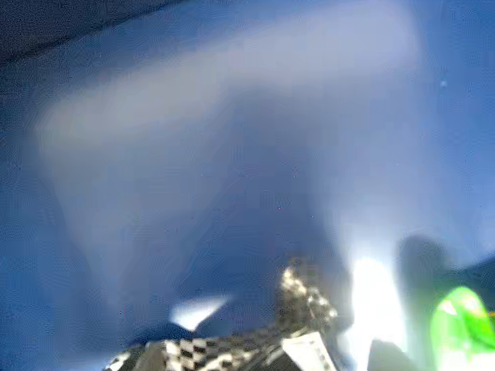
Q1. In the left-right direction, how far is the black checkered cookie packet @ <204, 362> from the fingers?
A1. Just about 0.020 metres to the left.

